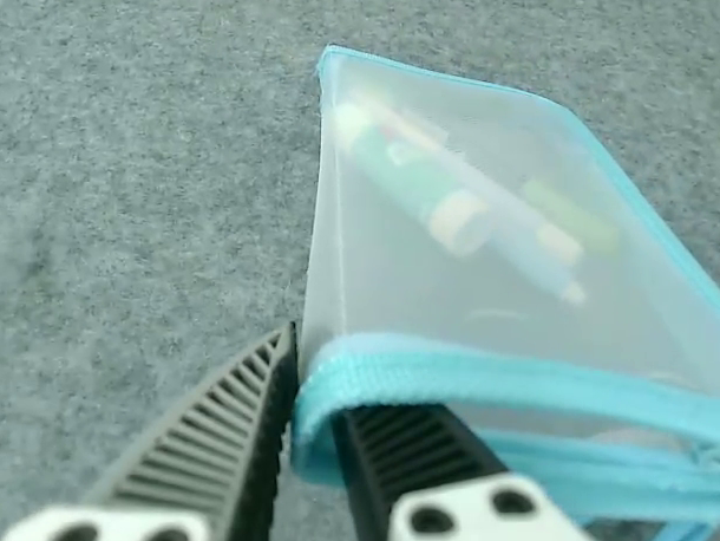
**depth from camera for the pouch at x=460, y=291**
21 centimetres

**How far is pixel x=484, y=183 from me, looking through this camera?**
24 centimetres

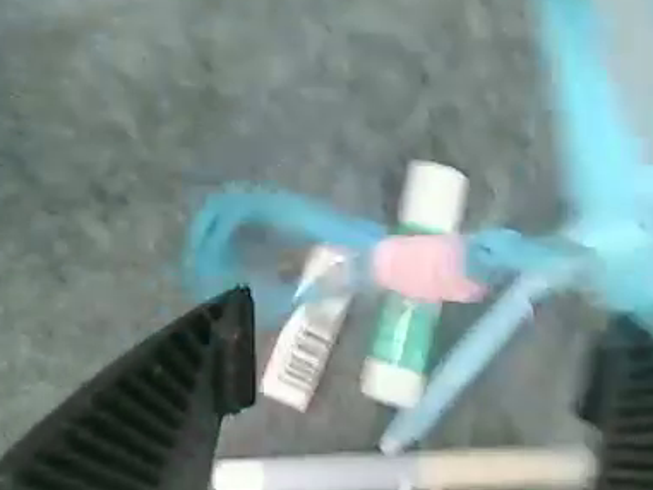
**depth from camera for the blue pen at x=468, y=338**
28 centimetres

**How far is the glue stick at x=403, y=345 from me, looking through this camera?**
26 centimetres

